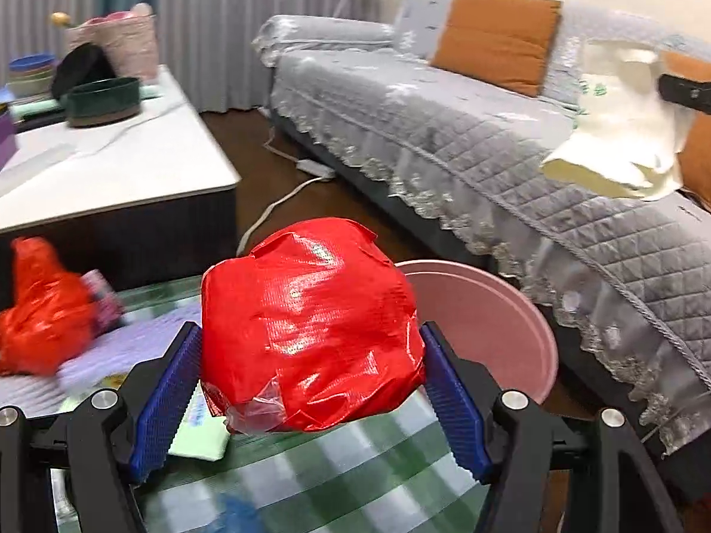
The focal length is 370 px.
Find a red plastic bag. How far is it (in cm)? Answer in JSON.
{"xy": [310, 323], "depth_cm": 10.2}
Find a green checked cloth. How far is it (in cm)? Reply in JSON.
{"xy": [369, 510], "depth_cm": 18.2}
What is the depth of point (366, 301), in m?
0.108
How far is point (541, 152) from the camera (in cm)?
54.5
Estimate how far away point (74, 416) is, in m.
0.061
